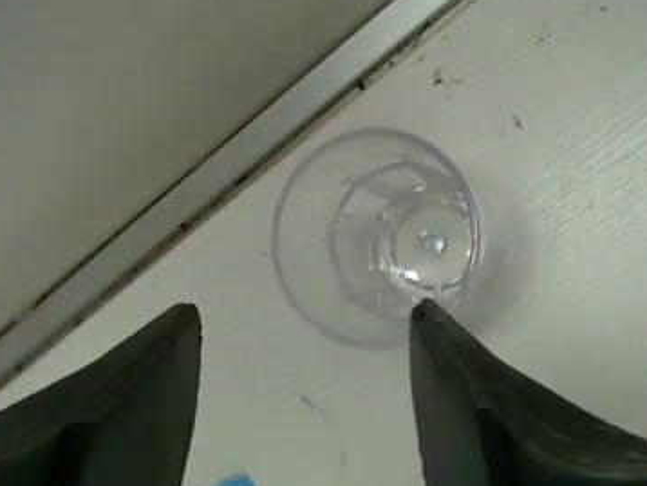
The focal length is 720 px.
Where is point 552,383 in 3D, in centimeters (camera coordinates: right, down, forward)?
(10.4, 6.4, 32.4)

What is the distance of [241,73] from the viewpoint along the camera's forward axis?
0.368m

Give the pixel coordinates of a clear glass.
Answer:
(378, 233)

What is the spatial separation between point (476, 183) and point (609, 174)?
61mm

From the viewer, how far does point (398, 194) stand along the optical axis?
1.180 ft

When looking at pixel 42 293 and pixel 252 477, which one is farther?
pixel 42 293

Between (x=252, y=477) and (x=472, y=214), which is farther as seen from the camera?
(x=252, y=477)

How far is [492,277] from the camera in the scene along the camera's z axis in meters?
0.338

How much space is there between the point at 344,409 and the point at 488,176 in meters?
0.138

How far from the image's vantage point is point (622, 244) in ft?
1.033

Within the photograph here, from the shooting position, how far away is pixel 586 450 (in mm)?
74

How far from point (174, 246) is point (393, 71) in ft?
0.528

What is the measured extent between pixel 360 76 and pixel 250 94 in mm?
61

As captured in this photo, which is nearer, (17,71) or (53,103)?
(17,71)

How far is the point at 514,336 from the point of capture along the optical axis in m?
0.332

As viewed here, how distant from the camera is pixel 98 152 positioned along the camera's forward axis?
36.5cm

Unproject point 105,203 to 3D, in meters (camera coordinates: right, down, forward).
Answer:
(-0.125, -0.023, 0.410)

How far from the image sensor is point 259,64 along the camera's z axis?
1.212 feet
